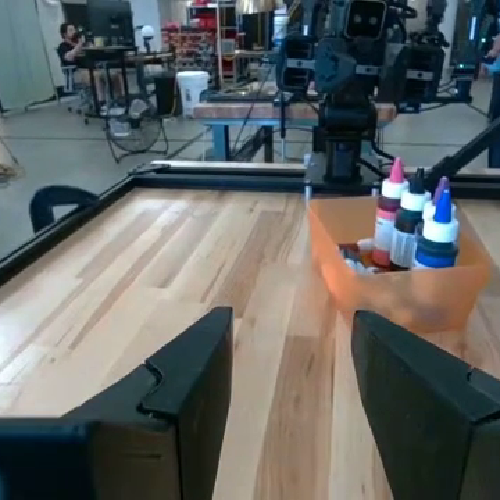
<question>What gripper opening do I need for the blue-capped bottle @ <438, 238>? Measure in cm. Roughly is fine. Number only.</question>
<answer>3</answer>
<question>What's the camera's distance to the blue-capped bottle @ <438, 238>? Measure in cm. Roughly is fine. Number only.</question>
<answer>38</answer>
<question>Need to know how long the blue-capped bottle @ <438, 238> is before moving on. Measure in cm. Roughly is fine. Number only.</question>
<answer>6</answer>
